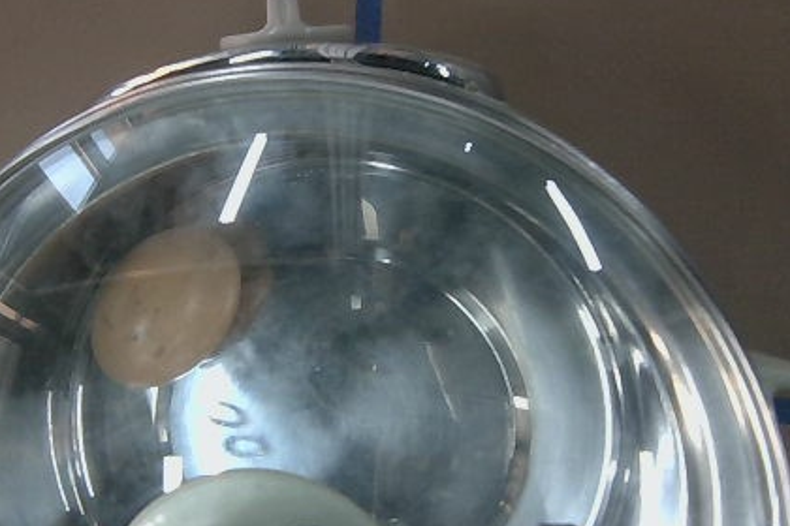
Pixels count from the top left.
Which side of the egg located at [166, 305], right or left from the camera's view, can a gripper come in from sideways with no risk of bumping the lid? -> Left
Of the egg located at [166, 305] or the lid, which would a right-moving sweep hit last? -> The lid
